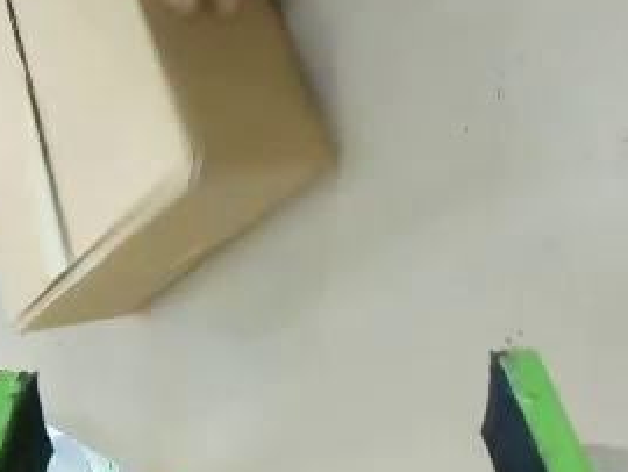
What's the difference between how far the point at (252, 454) is and how far the point at (457, 138) is from the camera (mm)?

Approximately 141mm.

Where along the depth axis is the point at (80, 240), counting from the camera (mm)?

Approximately 477mm.

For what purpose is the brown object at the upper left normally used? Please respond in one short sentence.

It is normally used for storing or shipping goods.

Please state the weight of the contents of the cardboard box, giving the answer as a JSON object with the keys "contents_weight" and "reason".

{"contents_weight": null, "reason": "The weight of the contents cannot be determined from a photograph."}

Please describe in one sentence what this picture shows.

The picture shows a cardboard box on a pale surface, with fingertips touching it at the top edge and the green and black tips of a gripper visible at the bottom.

Quick one: depth of the point at (175, 152) (mm)?

Approximately 412mm.

Tell me the distance from the viewpoint to the box at (112, 54). Measure in mm.

Approximately 446mm.

